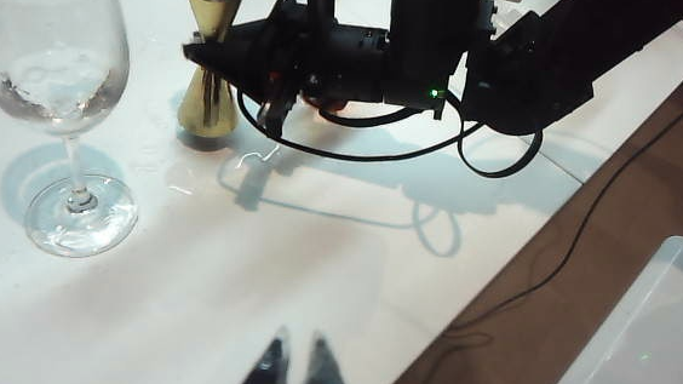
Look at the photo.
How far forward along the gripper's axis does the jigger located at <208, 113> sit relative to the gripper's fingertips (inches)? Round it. 13 inches in the pointing direction.
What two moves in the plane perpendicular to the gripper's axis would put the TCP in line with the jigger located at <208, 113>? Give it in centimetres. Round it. Move 11 centimetres to the left and 12 centimetres down.
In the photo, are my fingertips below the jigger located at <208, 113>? Yes.
